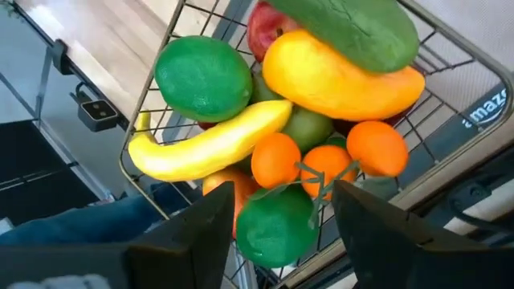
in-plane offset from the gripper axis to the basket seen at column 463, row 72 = Right by 174 millimetres, up by 37 millimetres.
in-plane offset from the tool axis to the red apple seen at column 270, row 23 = Left by 0 millimetres, up by 77 millimetres.
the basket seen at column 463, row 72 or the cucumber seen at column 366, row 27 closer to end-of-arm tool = The cucumber.
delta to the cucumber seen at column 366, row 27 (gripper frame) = Right by 47 millimetres, up by 67 millimetres, forward by 55 millimetres.
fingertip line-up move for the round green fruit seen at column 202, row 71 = Left by 52 millimetres, up by 40 millimetres.
